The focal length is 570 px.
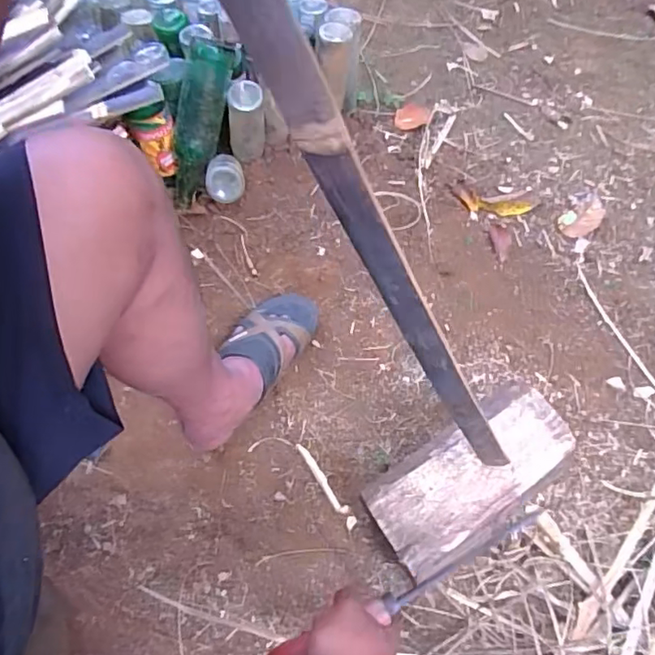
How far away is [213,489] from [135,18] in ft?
2.709

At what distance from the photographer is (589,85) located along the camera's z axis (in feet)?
4.071

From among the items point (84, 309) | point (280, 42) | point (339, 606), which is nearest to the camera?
point (280, 42)

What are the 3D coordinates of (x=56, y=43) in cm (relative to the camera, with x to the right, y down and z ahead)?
(-41.2, -43.2, 87.0)

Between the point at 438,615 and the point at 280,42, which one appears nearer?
the point at 280,42

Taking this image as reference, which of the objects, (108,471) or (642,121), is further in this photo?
(642,121)

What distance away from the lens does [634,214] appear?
3.424ft

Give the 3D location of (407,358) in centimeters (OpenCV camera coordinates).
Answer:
(12.7, 4.9, 89.7)

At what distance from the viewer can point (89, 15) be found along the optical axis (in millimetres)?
1031

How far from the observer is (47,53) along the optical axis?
870 millimetres

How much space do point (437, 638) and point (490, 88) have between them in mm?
1076

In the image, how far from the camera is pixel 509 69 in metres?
1.270

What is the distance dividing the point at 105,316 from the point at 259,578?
441 millimetres

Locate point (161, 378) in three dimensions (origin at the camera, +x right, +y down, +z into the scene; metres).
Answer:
(-0.179, 0.055, 0.612)

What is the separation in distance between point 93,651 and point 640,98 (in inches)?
55.48

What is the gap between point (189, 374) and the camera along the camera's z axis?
63.1cm

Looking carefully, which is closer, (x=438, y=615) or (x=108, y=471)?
(x=438, y=615)

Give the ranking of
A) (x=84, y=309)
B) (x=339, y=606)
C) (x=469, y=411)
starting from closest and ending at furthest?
(x=84, y=309) → (x=339, y=606) → (x=469, y=411)

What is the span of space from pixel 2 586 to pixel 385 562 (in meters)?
0.533

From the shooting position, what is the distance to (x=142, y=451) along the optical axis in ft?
2.713

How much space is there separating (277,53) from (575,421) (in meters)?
0.733

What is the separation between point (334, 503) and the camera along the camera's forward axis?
79.6 centimetres

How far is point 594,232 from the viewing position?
1.012 m
